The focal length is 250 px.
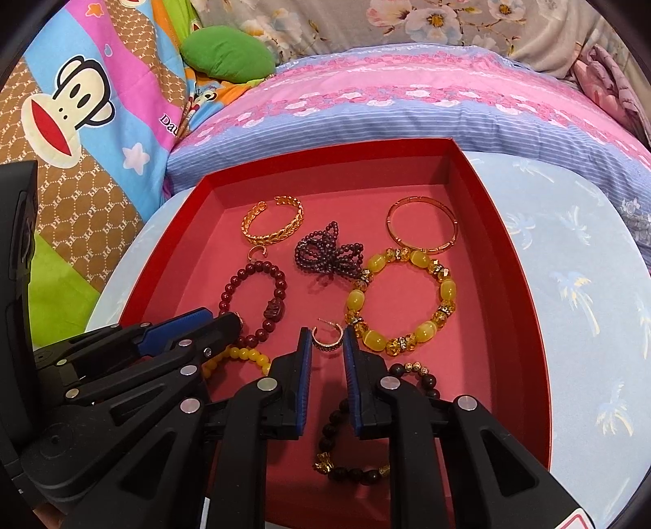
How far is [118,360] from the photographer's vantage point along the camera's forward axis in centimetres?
10.0

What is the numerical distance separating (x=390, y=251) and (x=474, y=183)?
0.247 ft

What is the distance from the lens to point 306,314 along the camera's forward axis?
16.2 centimetres

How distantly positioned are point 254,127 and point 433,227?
0.976ft

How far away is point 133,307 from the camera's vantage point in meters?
0.145

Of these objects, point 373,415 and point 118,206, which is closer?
point 373,415

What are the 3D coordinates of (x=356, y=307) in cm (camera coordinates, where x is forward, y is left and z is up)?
(15.0, -1.8, -2.0)

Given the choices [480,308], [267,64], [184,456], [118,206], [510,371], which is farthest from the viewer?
[267,64]

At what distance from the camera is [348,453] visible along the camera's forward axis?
104 millimetres

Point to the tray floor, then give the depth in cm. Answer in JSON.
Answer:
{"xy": [485, 285], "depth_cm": 13.1}

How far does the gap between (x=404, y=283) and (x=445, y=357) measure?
56 mm

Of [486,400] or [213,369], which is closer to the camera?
[486,400]

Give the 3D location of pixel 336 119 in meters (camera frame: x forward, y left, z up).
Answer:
(0.281, -0.013, 0.198)

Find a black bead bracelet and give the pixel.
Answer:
(366, 440)

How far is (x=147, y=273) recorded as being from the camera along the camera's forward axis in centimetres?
16.1

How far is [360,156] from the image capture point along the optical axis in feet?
0.647

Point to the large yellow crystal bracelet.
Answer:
[403, 301]

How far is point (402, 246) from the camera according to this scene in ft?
0.571

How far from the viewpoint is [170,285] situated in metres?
0.185

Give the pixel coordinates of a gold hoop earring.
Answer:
[328, 341]

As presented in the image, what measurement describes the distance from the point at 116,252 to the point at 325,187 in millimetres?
325
